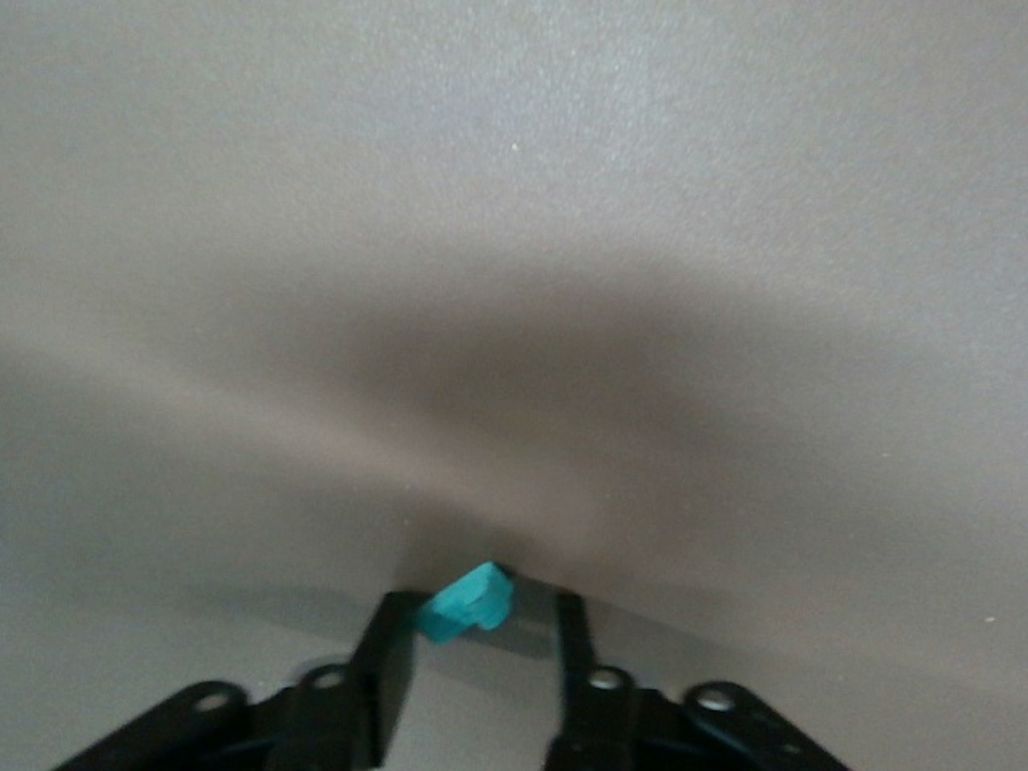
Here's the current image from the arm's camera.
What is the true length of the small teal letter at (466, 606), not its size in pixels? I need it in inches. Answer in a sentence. From one end to the other, the small teal letter at (466, 606) is roughly 1.0 inches.
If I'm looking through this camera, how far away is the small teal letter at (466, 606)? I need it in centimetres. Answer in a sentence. The z-distance from the camera to the small teal letter at (466, 606) is 14.3 centimetres.
